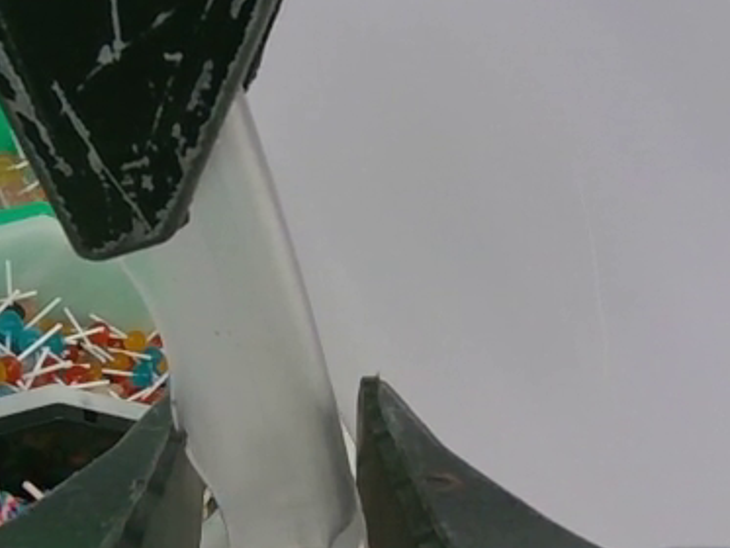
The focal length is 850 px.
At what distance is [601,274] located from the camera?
60.2 centimetres

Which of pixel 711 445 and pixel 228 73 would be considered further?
pixel 711 445

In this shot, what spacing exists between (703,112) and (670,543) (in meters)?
0.283

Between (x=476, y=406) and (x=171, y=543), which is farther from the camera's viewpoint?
(x=476, y=406)

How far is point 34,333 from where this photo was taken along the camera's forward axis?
0.460 m

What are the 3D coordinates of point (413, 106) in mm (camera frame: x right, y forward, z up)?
(37, 686, 133)

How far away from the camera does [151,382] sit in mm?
522

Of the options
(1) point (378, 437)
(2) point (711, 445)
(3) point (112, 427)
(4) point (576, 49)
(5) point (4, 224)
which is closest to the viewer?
(1) point (378, 437)

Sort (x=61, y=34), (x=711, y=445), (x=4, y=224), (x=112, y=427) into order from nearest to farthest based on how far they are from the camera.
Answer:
(x=61, y=34)
(x=112, y=427)
(x=4, y=224)
(x=711, y=445)

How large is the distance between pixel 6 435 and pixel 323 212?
394 mm

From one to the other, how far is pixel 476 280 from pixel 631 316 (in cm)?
11.6

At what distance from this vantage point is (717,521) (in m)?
0.554

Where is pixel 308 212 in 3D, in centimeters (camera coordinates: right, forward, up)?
(-5.1, 73.5, 5.3)

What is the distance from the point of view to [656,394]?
22.78 inches

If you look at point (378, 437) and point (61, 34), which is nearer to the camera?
point (61, 34)

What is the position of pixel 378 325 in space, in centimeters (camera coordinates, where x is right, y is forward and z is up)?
(0.9, 69.0, -4.2)

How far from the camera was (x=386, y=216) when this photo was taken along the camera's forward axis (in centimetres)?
69.4

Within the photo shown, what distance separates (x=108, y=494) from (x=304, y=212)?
2.137ft

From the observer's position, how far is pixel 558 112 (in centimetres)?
62.6

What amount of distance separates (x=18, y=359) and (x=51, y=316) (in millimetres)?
56

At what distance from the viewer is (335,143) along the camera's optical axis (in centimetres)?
72.5

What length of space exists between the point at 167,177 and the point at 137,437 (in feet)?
0.121

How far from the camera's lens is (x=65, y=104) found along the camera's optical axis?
3.49 inches
